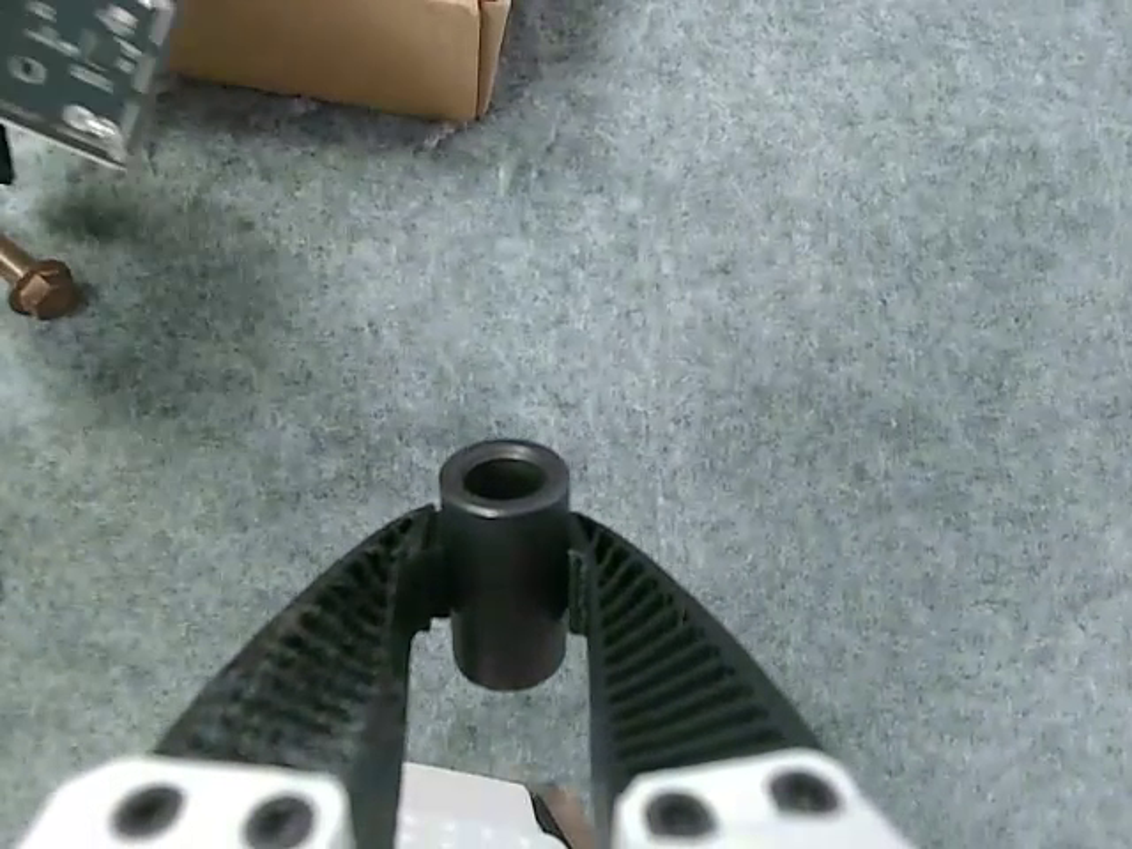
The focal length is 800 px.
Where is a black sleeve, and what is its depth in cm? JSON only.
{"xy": [504, 611], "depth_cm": 12.5}
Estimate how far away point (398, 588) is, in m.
0.108
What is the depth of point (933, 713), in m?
0.272
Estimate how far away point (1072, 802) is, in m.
0.273
